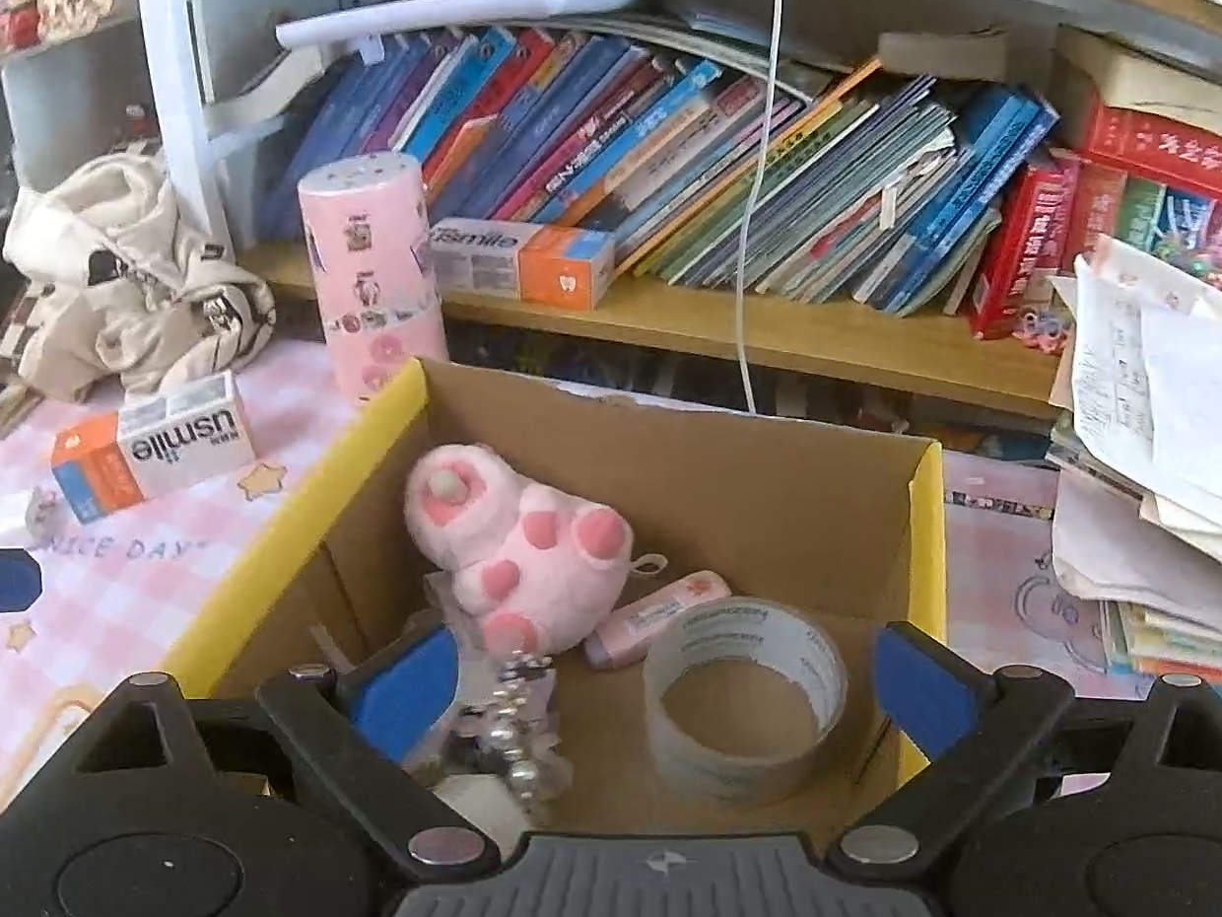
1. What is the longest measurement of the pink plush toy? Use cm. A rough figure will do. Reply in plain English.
10 cm or so.
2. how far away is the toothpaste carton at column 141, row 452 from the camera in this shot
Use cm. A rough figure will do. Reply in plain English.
40 cm.
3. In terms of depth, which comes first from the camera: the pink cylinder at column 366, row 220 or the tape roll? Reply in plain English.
The closer one is the tape roll.
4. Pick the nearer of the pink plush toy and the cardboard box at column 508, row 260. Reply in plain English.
The pink plush toy is closest.
